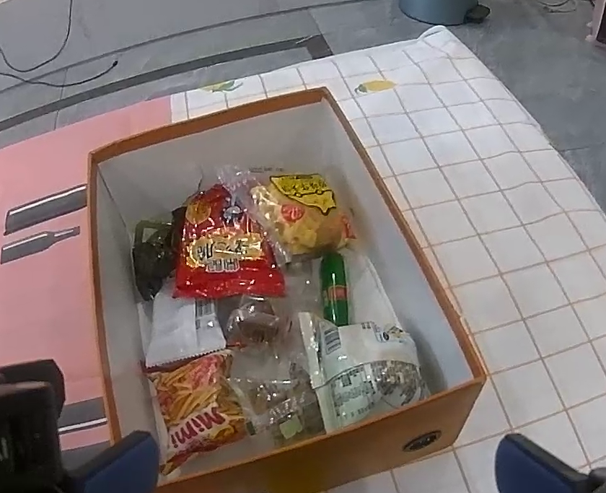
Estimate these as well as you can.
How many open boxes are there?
one
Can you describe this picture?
An open box with orange edges holds several packaged snacks and sits on a pink and white covered surface above a grey floor.
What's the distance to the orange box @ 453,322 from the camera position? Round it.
0.30 meters
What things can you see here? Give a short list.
box, snack packets, green tube, tablecloth, cable, bin
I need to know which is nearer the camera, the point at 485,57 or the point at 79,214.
the point at 79,214
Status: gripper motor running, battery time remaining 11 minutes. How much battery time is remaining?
11 minutes
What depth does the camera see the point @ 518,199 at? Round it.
0.50 meters
